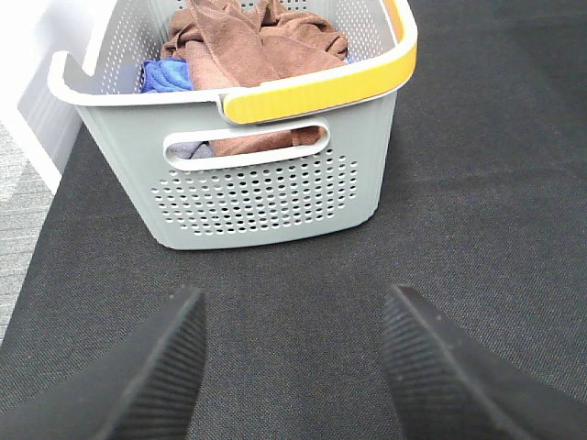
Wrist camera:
Operator: pointing at the towel near (x=252, y=47): required horizontal and vertical move
A rough figure will do.
Robot: left: 4 cm and up: 5 cm
Operator: pointing at the blue cloth near (x=162, y=76): required horizontal and vertical move
A rough figure will do.
Robot: left: 14 cm and up: 2 cm
Operator: From the jaws, how far left or right is the grey basket near (x=265, y=201)? A rough figure will do.
Robot: left: 2 cm
Operator: In gripper-forward terms, how far away is the grey basket near (x=265, y=201) from the tips? A rough figure will do.
Robot: 26 cm
Operator: What's the depth to the blue cloth near (x=162, y=76)? A rough figure will do.
Robot: 50 cm
Operator: How much more must the gripper move forward for its fingers to be level with the towel near (x=252, y=47)? A rough figure will do.
Robot: 43 cm
